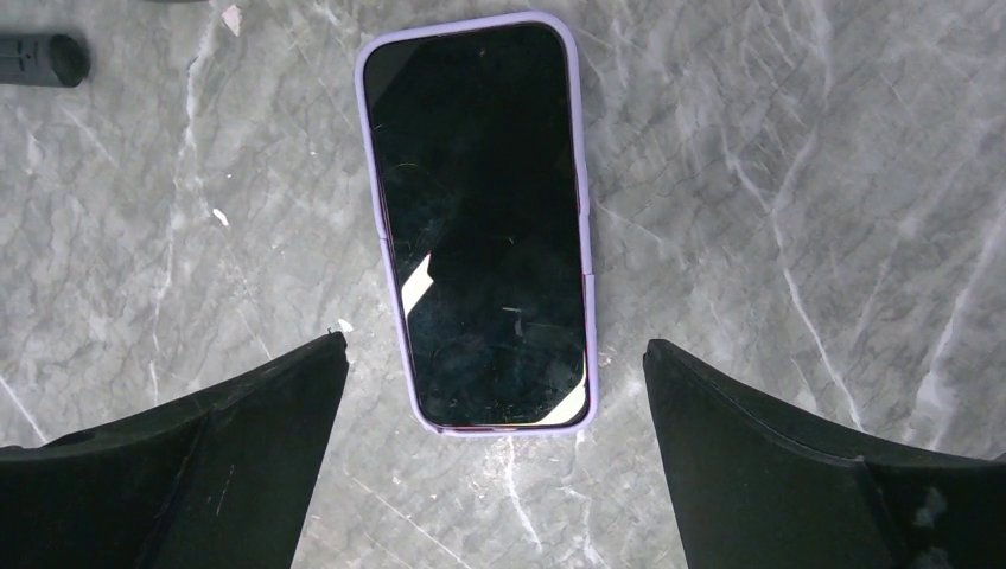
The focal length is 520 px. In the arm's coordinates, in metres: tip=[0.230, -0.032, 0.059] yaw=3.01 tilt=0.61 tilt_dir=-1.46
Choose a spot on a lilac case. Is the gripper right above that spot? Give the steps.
Lilac case: pixel (403, 343)
Where the gripper would land: (516, 301)
Error right in the image ≈ -0.044 m
Error up in the image ≈ -0.020 m
Image right, in the arm's axes = (cos(yaw), sin(yaw)) = (cos(3.01), sin(3.01)) = (-0.991, 0.131)
Image up, in the arm's axes = (-sin(yaw), cos(yaw)) = (-0.131, -0.991)
Move = error right · image right + error up · image up = -0.044 · (-0.991, 0.131) + (-0.020) · (-0.131, -0.991) = (0.046, 0.014) m
New position = tip + move = (0.230, -0.032) + (0.046, 0.014) = (0.276, -0.018) m
Distance to move = √(0.046² + 0.014²) = 0.048 m
Lined up (within 0.02 m)? 0.048 ≥ 0.02, so no
